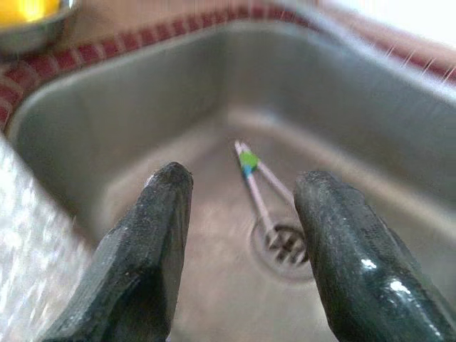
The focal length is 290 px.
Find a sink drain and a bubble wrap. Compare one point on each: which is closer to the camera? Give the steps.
Sink drain: at (283, 256), depth ≈ 30.9 cm
Bubble wrap: at (43, 258), depth ≈ 8.7 cm
Comparison: 8.7 < 30.9
Answer: bubble wrap
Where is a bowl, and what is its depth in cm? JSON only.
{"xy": [21, 39], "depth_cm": 19.1}
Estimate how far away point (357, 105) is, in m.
0.33
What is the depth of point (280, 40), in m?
0.35
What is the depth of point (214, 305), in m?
0.27
